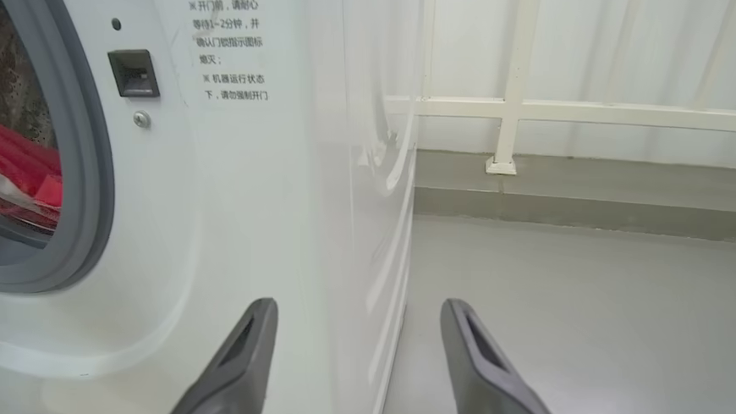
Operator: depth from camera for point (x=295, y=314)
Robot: 222 mm.
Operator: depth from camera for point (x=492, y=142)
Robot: 1055 mm.
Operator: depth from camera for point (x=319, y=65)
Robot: 166 mm.
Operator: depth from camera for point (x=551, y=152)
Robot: 1092 mm.
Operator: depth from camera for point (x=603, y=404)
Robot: 549 mm.
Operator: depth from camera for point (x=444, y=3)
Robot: 919 mm.
